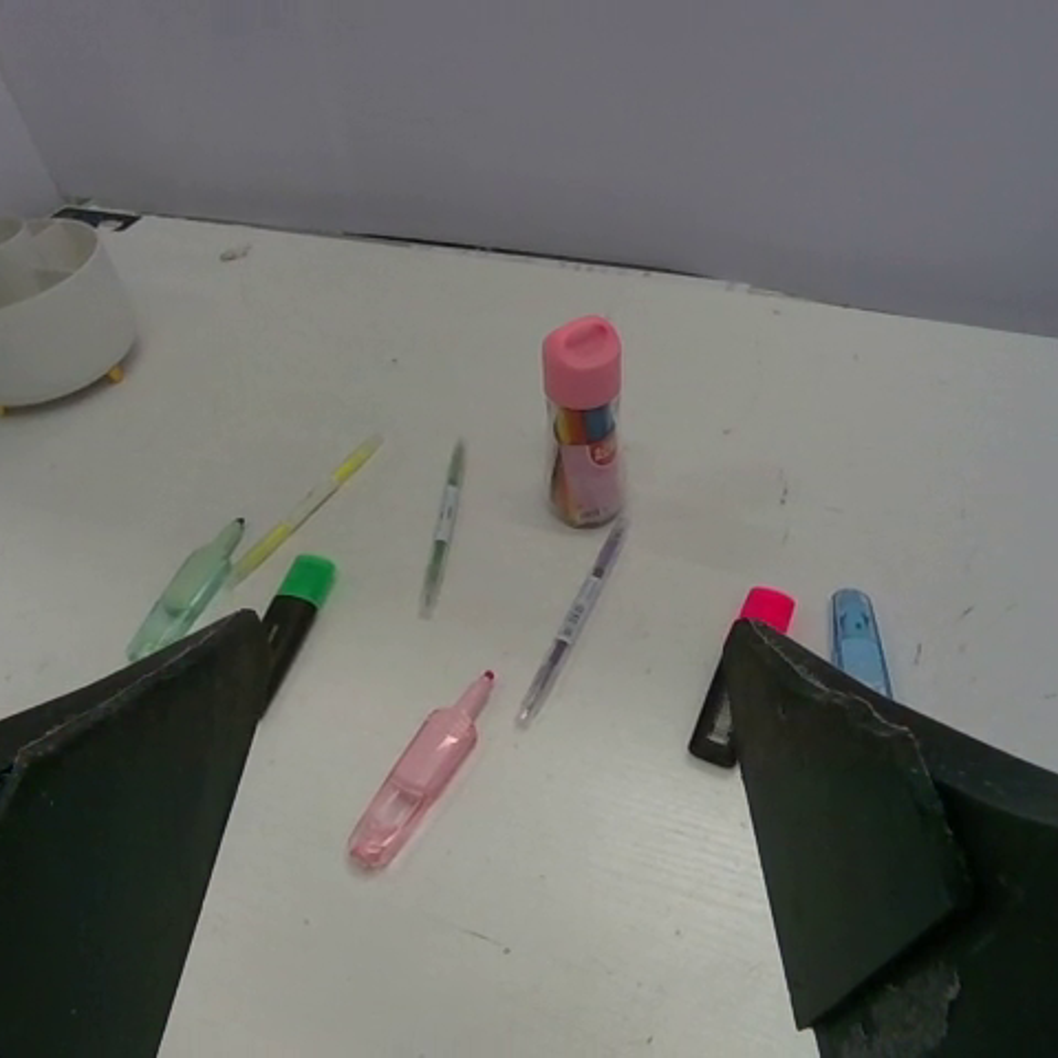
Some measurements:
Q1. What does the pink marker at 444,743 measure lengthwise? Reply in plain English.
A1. Based on the photo, the length of the pink marker at 444,743 is estimated at 11.5 cm.

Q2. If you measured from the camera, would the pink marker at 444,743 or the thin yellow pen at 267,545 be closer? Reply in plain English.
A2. Between the pink marker at 444,743 and the thin yellow pen at 267,545, the one that comes first in depth is the pink marker.

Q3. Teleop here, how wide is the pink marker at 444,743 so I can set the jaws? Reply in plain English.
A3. The pink marker at 444,743 has a width of 2.6 cm.

